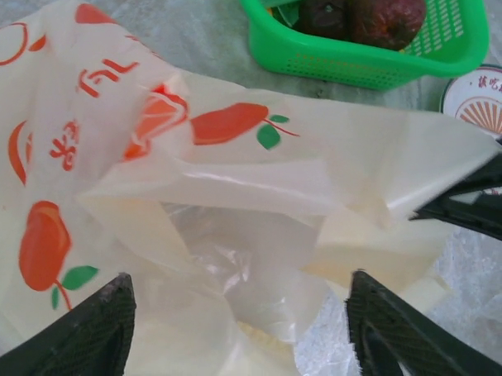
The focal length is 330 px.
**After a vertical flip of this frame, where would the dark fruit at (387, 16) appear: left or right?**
Right.

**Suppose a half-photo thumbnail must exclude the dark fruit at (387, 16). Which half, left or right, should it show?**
Left.

